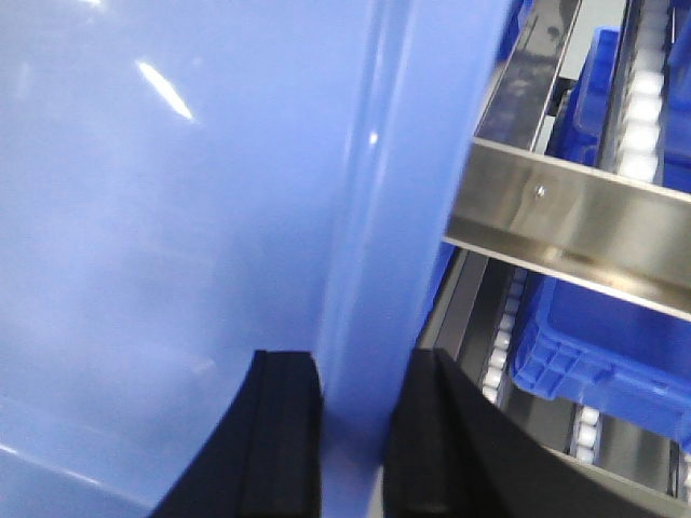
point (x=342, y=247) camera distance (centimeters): 13.1
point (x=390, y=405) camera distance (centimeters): 9.9
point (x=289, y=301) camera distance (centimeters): 15.3
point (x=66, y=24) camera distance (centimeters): 14.9
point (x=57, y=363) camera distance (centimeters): 18.6
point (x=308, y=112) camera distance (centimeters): 14.1
